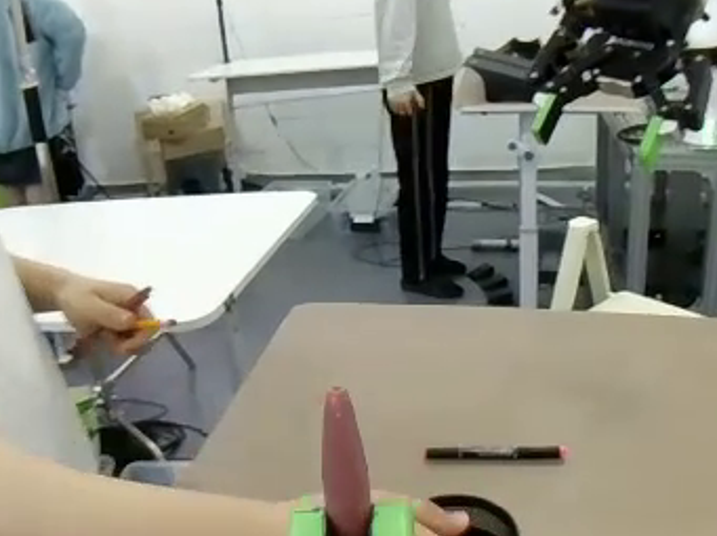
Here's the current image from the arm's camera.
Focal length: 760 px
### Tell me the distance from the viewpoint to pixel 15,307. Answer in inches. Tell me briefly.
I'd say 24.3 inches.

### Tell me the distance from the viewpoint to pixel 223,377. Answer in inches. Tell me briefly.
I'd say 107.7 inches.

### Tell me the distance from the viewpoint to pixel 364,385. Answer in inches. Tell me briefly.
I'd say 33.0 inches.

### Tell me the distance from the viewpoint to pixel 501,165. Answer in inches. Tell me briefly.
I'd say 165.1 inches.

